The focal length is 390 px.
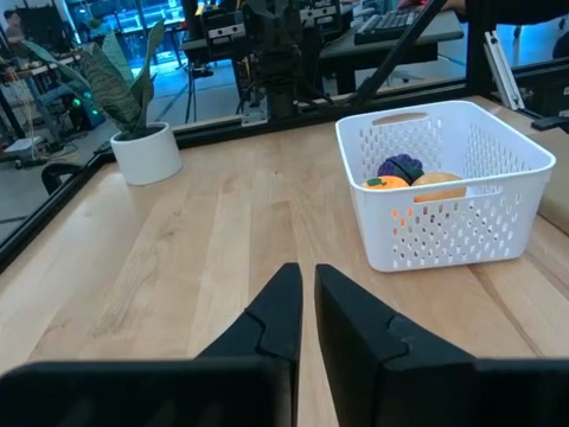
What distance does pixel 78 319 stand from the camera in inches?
13.70

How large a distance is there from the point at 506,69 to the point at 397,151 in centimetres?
32.7

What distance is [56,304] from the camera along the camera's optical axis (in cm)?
37.3

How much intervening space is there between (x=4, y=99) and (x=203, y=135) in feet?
12.616

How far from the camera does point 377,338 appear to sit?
0.065 meters

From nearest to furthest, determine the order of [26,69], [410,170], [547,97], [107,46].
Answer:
1. [410,170]
2. [107,46]
3. [547,97]
4. [26,69]

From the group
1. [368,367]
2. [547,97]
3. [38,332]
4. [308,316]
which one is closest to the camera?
[368,367]

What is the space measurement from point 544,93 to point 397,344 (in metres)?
0.847

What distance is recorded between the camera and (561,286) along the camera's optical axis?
0.950 ft

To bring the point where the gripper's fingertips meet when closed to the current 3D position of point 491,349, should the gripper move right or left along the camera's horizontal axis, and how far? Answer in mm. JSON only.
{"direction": "right", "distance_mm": 129}

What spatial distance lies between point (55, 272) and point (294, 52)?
1.632 feet

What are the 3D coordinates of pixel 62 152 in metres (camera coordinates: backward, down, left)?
(-3.636, -0.589, 2.145)

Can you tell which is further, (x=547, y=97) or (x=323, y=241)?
(x=547, y=97)

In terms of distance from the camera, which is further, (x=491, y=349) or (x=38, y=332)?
(x=38, y=332)

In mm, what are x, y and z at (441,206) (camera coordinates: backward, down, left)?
(-296, -5, -120)

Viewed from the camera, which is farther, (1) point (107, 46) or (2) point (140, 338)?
(1) point (107, 46)

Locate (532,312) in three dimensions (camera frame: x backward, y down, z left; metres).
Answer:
(-0.273, 0.070, -0.176)

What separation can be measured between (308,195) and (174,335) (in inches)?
9.61

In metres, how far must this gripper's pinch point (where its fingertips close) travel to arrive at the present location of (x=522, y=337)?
0.220

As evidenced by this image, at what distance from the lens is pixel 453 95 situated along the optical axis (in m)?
0.726

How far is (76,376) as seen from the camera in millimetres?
34

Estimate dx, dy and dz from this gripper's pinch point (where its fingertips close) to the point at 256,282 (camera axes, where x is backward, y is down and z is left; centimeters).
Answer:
(-24.4, 4.4, 3.3)

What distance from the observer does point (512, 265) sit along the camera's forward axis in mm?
317

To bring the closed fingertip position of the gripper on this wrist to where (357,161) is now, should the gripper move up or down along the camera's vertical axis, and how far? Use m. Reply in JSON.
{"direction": "up", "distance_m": 0.083}

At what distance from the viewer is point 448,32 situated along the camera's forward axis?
919 mm

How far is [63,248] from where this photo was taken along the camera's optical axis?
18.39 inches

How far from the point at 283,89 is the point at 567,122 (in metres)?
0.441
